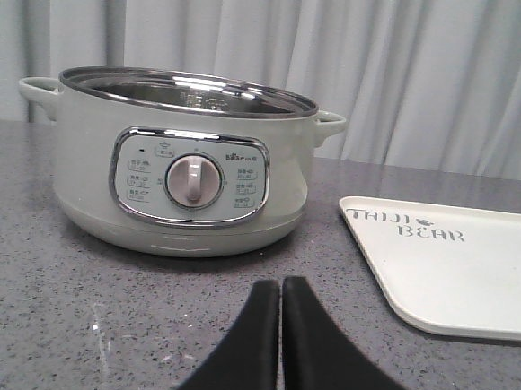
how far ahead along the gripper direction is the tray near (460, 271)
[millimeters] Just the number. 268
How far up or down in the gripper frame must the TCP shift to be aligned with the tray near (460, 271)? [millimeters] down: 153
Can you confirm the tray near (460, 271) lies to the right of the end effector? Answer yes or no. yes
